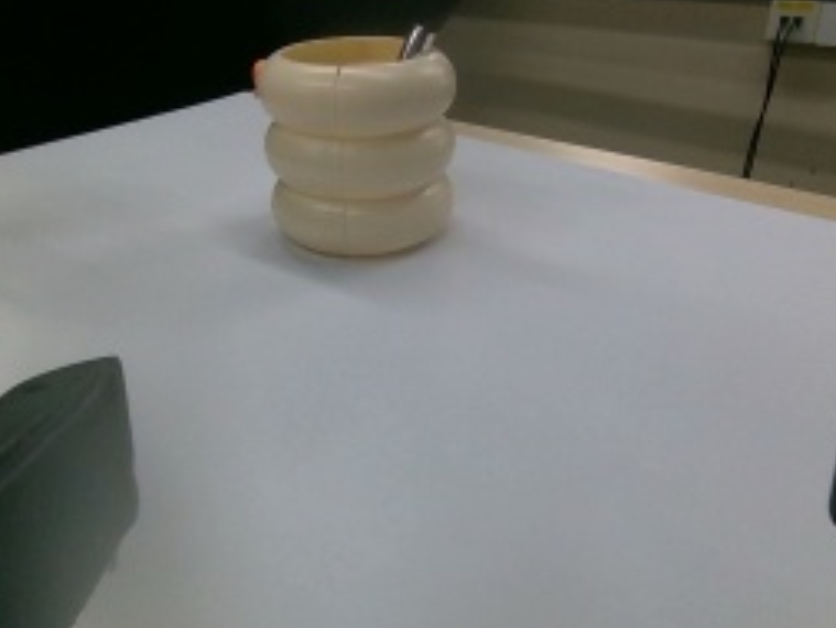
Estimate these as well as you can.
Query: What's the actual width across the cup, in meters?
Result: about 0.098m
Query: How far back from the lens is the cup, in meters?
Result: about 0.350m
